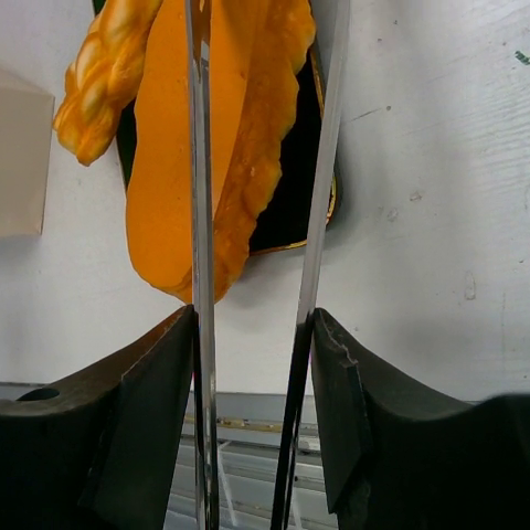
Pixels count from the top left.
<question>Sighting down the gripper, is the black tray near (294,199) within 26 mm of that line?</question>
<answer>No.</answer>
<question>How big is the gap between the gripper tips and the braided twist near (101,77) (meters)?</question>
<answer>The gap is 0.233 m.</answer>
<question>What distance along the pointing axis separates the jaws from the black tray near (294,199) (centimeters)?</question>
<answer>Approximately 10.6 cm.</answer>
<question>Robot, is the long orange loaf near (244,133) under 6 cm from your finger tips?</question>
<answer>No.</answer>
